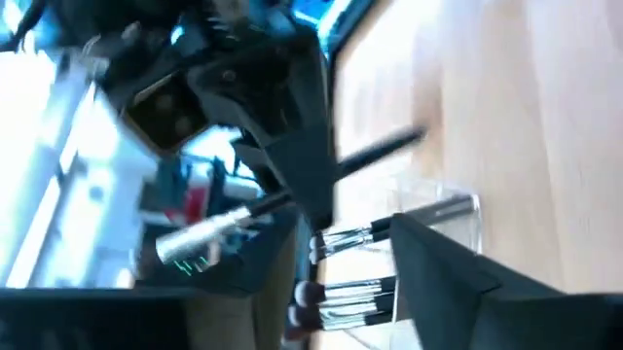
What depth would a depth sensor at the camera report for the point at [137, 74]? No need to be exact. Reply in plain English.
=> Relative to the camera, the point at [137, 74] sits at a depth of 160mm.
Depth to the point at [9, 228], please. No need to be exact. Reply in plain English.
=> The estimated depth of the point at [9, 228] from the camera is 2696mm.
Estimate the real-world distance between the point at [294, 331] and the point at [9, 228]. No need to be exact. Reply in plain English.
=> The 3D distance between the point at [294, 331] and the point at [9, 228] comes to 3586mm.
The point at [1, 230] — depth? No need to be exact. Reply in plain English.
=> The distance between the lens and the point at [1, 230] is 2680mm.
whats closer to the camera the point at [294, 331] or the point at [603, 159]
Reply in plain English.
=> Measured from the camera, the closer of the point at [294, 331] and the point at [603, 159] is the point at [603, 159].
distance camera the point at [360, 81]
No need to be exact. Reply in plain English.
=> The depth of the point at [360, 81] is 571mm.
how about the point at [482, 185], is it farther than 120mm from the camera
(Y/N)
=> Y
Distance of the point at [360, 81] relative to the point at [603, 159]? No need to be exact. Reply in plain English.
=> Measured point to point, the point at [603, 159] and the point at [360, 81] are 431mm apart.
